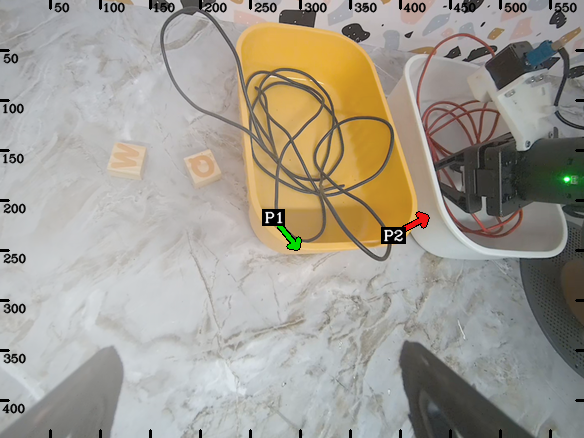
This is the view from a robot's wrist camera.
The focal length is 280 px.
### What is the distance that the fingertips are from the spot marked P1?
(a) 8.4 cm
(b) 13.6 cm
b

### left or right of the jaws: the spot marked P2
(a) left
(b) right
b

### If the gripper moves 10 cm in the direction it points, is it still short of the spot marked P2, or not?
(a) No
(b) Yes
b

